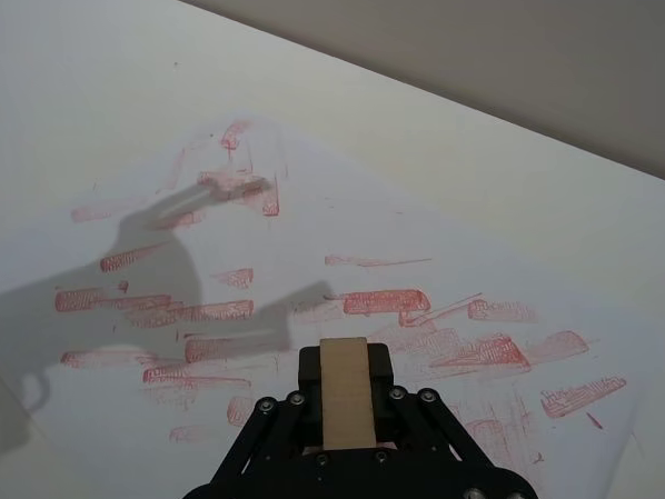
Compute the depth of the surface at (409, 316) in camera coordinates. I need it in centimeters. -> About 21.2 cm.
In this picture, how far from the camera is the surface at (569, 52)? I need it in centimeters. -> About 28.4 cm.
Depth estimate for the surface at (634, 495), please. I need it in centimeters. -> About 16.4 cm.
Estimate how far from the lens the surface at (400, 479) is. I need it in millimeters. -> About 104 mm.
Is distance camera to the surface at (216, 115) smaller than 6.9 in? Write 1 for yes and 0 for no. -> 0
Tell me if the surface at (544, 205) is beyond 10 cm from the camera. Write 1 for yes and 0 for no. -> 1
